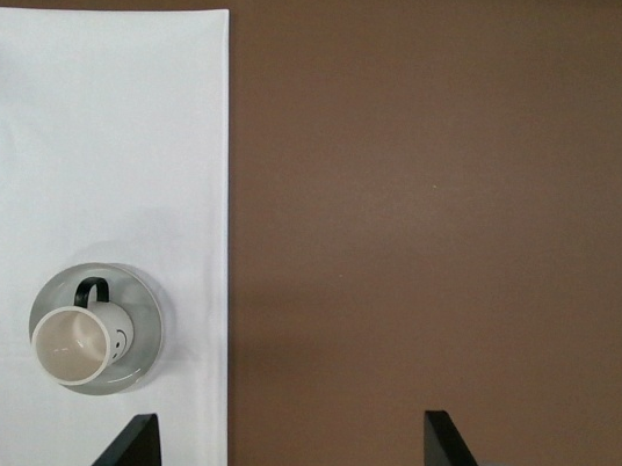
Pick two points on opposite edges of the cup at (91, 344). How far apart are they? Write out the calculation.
Physical span ≈ 9.5 cm
Edges: (59, 308), (111, 365)
Span in pixels = √((111 - 59)² + (365 - 308)²) = 77 px
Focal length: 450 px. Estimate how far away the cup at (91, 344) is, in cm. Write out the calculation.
Depth = focal length × physical span / span in pixels = 450 × 9.5 / 77 = 55.5 cm
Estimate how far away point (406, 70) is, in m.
0.607
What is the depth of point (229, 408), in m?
0.632
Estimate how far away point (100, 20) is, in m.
0.608
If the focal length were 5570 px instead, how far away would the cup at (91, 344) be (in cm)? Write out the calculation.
Depth = focal length × physical span / span in pixels = 5570 × 9.5 / 77 = 687.2 cm
